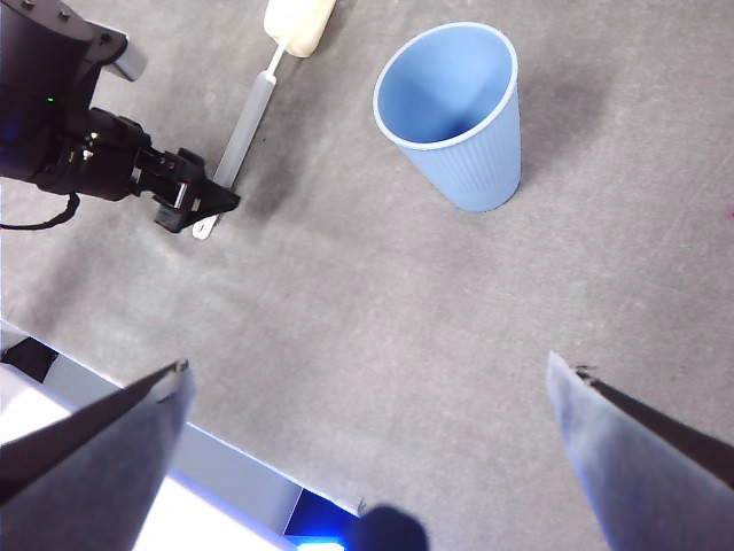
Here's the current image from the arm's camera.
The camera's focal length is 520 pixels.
**Shift the hand to face the cup at pixel 444,100: how much over and up or down?**
right 47 millimetres, up 55 millimetres

**I need the approach-axis distance from the fingertips to the cup at pixel 444,100.**
258 millimetres

